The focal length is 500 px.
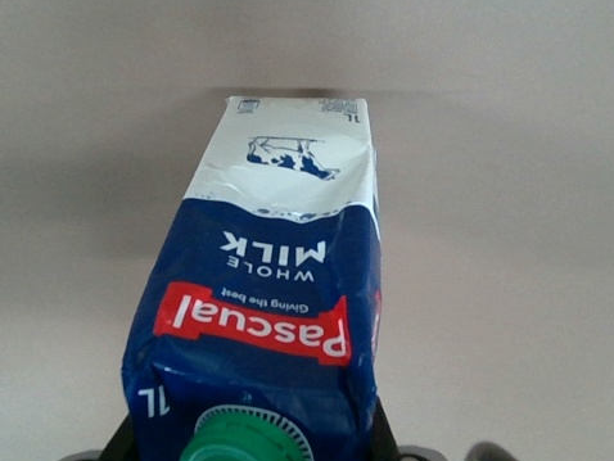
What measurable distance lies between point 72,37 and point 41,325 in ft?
0.792

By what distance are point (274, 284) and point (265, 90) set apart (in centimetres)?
19.8

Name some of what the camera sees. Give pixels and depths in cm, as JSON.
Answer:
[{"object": "carton", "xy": [263, 335], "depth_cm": 12.5}]

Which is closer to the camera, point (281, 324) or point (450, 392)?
point (281, 324)

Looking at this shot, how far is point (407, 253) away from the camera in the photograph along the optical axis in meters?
0.364

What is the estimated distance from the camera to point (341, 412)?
11.1 cm

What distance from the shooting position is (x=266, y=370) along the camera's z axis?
11.6cm

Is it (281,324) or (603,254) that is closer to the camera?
(281,324)

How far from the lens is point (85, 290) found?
0.389 m

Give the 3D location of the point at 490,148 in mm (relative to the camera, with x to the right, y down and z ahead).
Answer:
(118, -53, 324)

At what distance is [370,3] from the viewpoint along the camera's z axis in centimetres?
28.3

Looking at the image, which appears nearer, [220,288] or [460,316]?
[220,288]

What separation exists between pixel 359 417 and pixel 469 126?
9.72 inches

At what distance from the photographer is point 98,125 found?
322 millimetres

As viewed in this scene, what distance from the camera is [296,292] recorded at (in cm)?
13.9

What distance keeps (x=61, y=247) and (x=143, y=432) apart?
29.2 cm

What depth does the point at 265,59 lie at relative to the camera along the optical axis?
29.9cm

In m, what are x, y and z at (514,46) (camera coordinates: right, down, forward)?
(0.121, -0.107, 0.293)
